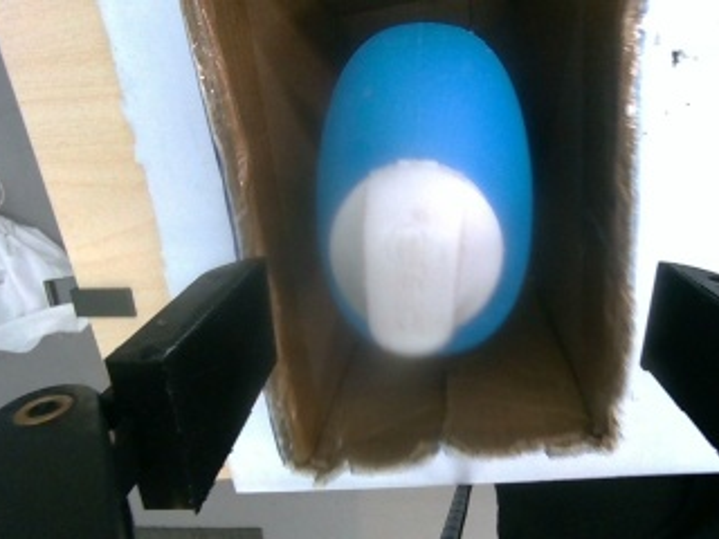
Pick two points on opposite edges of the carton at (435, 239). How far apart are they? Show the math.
Physical size ≈ 9.4 cm
Opposite edges: (241, 239), (630, 239)
Size in the image = 630 - 241 = 389 px
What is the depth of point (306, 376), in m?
0.152
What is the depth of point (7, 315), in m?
1.004
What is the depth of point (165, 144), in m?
0.281
